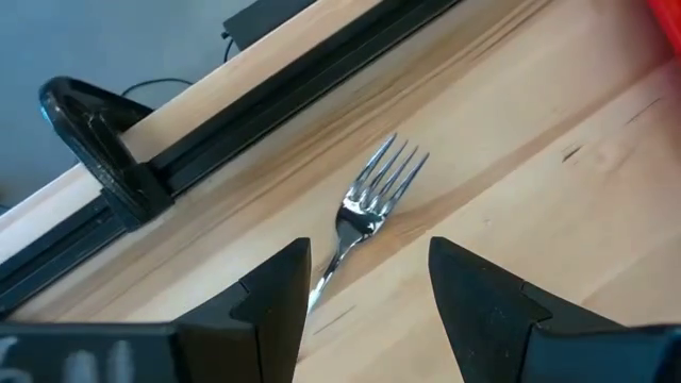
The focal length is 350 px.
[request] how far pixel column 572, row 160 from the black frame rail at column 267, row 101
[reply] 17.3 centimetres.
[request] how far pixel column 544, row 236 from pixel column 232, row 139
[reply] 18.0 centimetres.
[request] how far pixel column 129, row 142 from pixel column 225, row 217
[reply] 5.8 centimetres.
